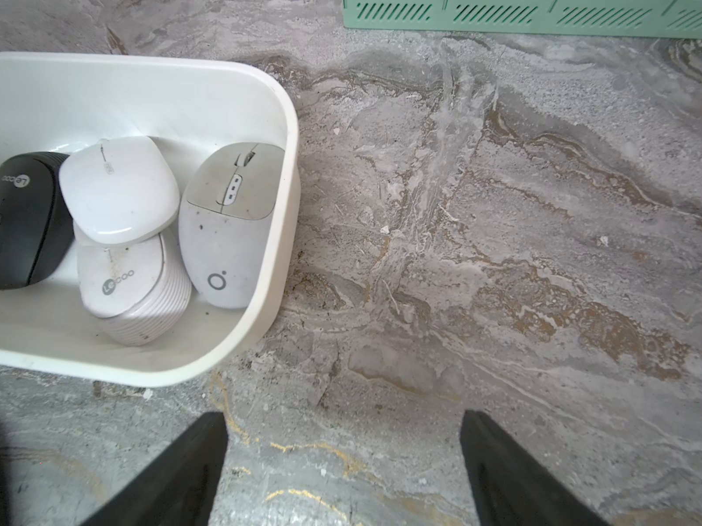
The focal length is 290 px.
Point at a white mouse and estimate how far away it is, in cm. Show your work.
Location: (229, 196)
Edge pixels: (207, 300), (241, 143)
Span in the image = √((241 − 207)² + (300 − 143)²) = 161 px
Actual span ≈ 10.0 cm
Depth = focal length × actual span ÷ span in the image = 290 × 10.0 ÷ 161 = 18.0 cm
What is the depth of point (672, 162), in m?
0.208
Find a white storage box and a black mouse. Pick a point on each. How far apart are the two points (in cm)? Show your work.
White storage box: pixel (22, 103), depth ≈ 20.6 cm
Black mouse: pixel (22, 238), depth ≈ 19.1 cm
Offset across the image ≈ 9.1 cm
Depth offset = 20.6 − 19.1 = 1.5 cm
Distance = √(offset across the image² + depth offset²) = √(9.1² + 1.5²) = 9.2 cm
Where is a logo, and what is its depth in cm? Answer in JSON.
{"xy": [22, 179], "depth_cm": 19.8}
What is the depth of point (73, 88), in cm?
20.2
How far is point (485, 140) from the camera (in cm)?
22.2
